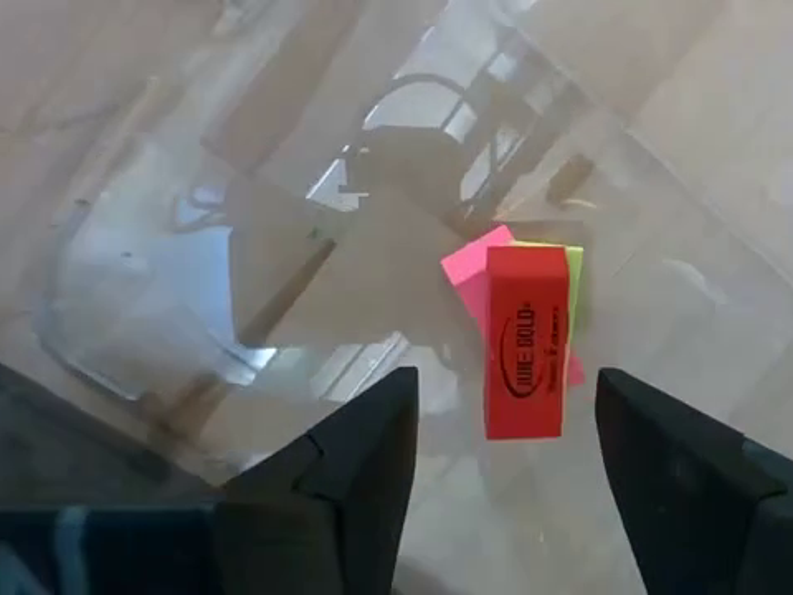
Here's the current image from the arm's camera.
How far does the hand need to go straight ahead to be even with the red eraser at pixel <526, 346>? Something like 2 cm.
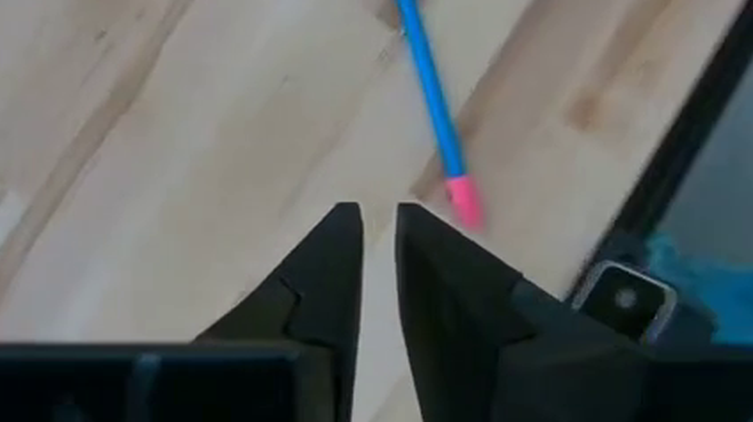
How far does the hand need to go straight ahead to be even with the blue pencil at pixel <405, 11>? Something like 16 cm.
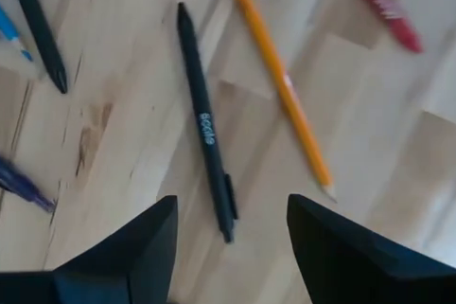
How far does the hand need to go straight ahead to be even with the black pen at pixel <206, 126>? Something like 8 cm.
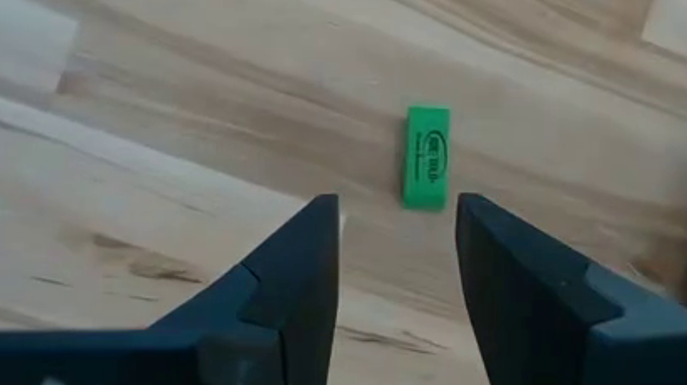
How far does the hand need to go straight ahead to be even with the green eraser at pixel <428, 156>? Something like 14 cm.
